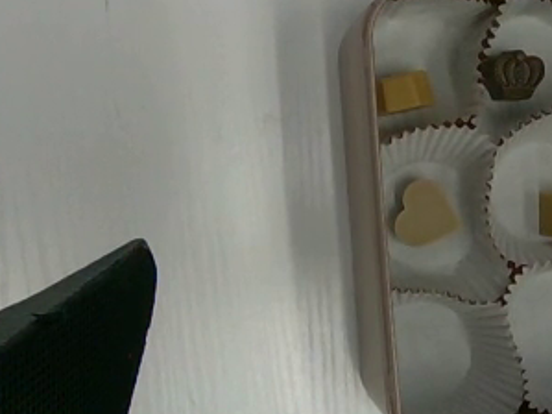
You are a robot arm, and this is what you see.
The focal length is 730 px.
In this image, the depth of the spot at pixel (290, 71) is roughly 12.7 inches.
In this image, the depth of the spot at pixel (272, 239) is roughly 12.7 inches.
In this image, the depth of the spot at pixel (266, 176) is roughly 12.7 inches.
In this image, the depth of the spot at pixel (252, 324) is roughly 12.8 inches.
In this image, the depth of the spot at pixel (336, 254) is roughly 12.8 inches.
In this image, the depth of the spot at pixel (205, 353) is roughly 12.7 inches.
